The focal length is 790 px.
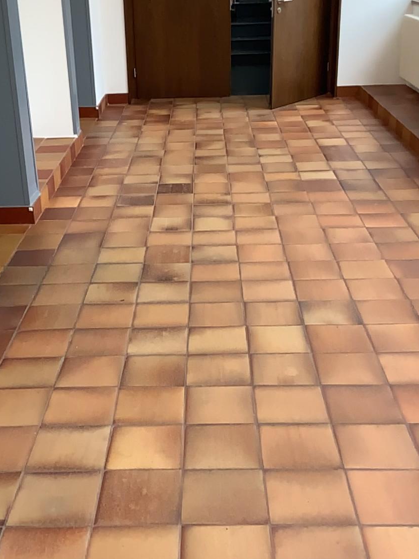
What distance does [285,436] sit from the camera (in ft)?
8.64

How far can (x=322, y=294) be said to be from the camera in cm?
371

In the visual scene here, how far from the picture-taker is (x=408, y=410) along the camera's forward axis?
9.09 feet

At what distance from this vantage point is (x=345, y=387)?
9.59ft

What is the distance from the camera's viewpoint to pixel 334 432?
2.65m

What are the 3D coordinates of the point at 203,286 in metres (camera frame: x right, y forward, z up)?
(-0.03, 3.81, -0.03)

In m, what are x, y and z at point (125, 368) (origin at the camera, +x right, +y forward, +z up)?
(-0.33, 3.07, -0.35)

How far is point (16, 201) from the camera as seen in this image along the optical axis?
4.71 metres

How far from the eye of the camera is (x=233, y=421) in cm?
272

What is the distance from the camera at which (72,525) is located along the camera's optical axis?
7.32 feet

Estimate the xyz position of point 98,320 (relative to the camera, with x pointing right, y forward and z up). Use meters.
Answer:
(-0.49, 3.48, -0.18)

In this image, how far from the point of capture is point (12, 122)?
15.0 ft

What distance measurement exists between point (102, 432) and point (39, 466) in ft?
0.85
